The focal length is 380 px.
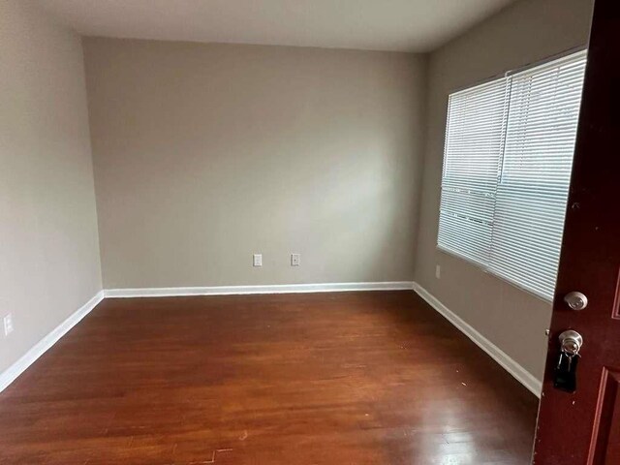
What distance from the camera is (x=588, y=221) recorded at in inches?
39.4

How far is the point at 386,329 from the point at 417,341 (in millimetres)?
292

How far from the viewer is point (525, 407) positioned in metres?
2.19

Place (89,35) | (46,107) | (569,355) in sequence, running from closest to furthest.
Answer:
(569,355) < (46,107) < (89,35)

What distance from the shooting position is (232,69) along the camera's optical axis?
3.59 metres

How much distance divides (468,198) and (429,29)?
1416 millimetres

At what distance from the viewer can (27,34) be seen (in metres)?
2.52

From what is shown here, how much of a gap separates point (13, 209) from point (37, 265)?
0.48 m

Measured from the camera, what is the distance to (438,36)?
10.7 feet

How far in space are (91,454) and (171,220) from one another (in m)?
2.34

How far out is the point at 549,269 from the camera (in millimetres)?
2203

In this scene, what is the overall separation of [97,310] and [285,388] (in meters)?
2.19

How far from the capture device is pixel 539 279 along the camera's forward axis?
2.28m

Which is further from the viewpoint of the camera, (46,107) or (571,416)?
(46,107)

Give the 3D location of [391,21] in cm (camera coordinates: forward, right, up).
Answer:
(294, 64, 164)

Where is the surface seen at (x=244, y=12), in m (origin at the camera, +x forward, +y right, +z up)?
(2.77, -0.48, 1.61)

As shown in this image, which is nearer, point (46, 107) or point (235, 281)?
point (46, 107)

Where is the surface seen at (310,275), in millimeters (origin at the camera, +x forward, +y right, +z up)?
(4082, 5, -465)

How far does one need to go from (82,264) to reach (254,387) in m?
2.10

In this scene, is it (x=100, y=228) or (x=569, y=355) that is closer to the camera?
(x=569, y=355)

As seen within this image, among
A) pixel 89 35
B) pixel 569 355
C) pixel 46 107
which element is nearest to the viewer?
pixel 569 355

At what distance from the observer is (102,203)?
365 cm

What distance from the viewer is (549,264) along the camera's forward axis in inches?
86.6
